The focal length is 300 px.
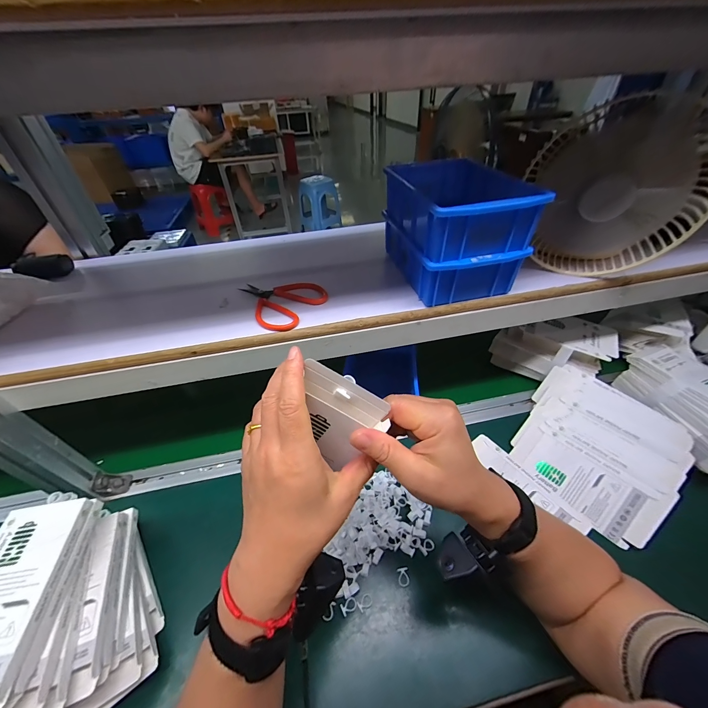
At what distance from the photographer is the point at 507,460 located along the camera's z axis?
1.526 feet

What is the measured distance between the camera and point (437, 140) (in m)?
1.005

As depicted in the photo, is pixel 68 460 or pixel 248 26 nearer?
pixel 248 26

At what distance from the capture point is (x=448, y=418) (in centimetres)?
22.3

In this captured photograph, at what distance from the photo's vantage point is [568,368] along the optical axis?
526 mm

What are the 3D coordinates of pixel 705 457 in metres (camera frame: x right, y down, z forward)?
(0.479, 0.141, 0.412)

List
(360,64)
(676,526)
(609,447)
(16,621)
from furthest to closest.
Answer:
1. (676,526)
2. (609,447)
3. (16,621)
4. (360,64)

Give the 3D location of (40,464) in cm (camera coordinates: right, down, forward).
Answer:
(-38.3, 13.5, 37.0)

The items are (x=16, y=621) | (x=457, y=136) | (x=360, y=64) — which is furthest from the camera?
(x=457, y=136)

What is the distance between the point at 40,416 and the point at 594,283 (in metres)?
0.986

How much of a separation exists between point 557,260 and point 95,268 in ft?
2.476

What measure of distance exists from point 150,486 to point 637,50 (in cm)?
74.6

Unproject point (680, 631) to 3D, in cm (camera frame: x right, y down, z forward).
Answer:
(24.1, 20.5, 22.3)

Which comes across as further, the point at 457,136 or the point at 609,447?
the point at 457,136

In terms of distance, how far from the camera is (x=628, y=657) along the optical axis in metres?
0.225

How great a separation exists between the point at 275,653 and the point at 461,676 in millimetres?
225

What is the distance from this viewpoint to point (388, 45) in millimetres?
219

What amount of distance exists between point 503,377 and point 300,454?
52.4cm

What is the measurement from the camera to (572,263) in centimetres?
44.6

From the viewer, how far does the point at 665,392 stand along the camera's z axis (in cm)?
45.5

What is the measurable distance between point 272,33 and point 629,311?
0.678 m

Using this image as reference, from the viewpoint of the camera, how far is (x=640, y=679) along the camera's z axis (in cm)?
21.5

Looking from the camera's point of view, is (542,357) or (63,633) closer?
(63,633)
